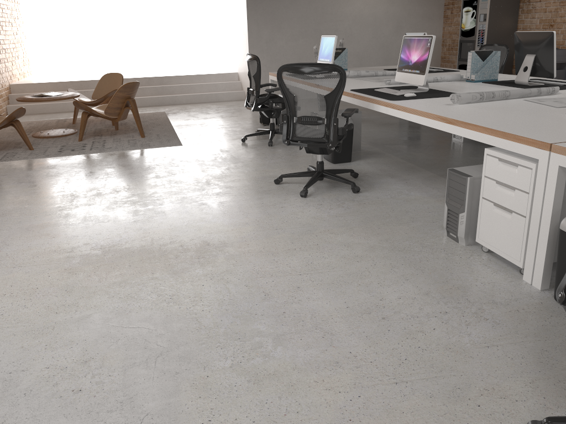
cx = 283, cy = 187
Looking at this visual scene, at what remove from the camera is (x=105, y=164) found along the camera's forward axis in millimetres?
5332

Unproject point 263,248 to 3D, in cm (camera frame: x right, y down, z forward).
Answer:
(-13, 39, 315)

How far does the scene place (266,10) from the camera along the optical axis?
30.3ft

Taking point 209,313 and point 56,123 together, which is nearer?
point 209,313

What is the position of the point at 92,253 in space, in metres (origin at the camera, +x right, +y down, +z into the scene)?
(-1.23, 0.42, 3.15)

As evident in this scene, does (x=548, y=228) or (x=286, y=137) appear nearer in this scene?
(x=548, y=228)

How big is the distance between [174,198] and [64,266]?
1.30 m

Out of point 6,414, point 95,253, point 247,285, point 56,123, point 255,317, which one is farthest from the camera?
point 56,123

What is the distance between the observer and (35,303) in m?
2.57

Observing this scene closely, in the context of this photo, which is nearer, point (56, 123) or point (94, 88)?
point (56, 123)

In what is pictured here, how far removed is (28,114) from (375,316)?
8604 millimetres

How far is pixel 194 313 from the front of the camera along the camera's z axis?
2.44m

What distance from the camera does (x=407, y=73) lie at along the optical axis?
14.4 ft

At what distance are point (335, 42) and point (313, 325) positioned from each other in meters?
4.39

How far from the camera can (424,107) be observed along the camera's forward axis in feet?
11.7

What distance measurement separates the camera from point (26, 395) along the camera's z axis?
75.2 inches

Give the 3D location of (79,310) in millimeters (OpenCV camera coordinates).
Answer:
(-1037, 628, 2492)

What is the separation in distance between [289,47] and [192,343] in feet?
26.7

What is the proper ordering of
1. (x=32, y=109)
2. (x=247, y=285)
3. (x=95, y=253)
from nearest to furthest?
(x=247, y=285), (x=95, y=253), (x=32, y=109)

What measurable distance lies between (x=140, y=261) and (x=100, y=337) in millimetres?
776

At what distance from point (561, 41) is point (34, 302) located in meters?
8.09

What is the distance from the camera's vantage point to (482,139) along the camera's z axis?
2.84m

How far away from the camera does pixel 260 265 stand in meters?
2.92
